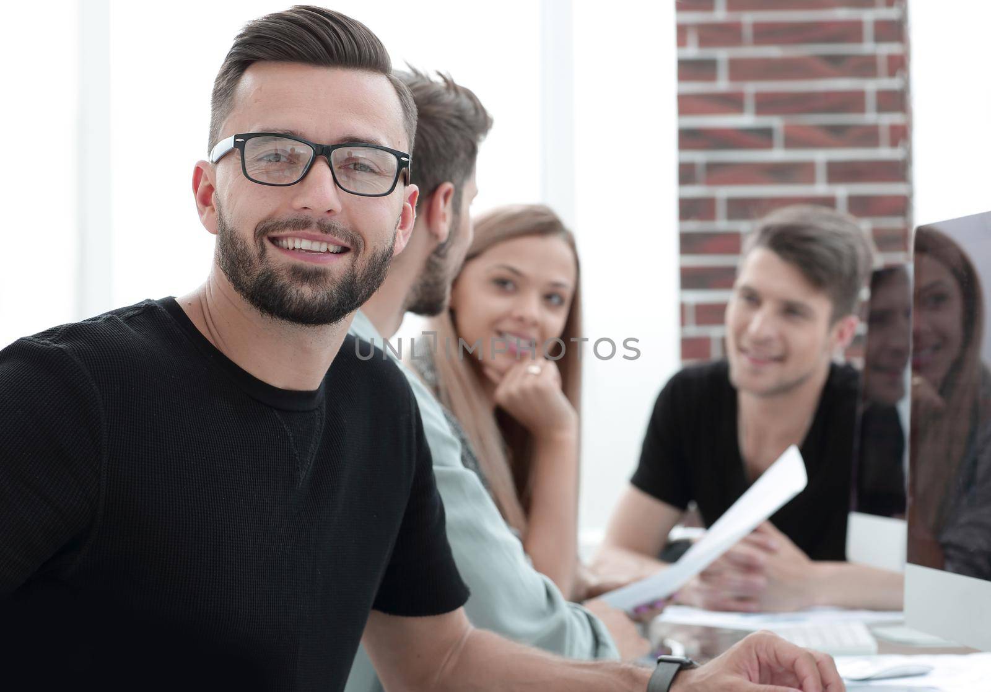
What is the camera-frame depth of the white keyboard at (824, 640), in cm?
143.5
